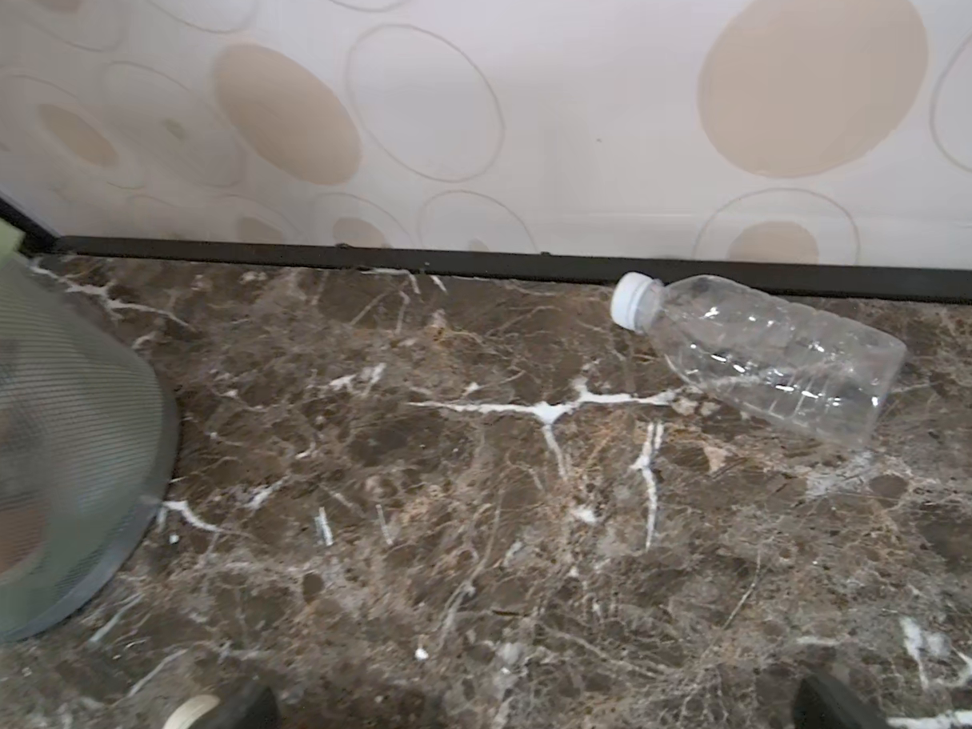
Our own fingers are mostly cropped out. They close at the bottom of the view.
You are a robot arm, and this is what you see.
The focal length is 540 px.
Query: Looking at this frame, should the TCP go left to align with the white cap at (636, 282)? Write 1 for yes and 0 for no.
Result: 0
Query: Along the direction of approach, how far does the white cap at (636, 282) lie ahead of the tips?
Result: The white cap at (636, 282): 10.3 in.
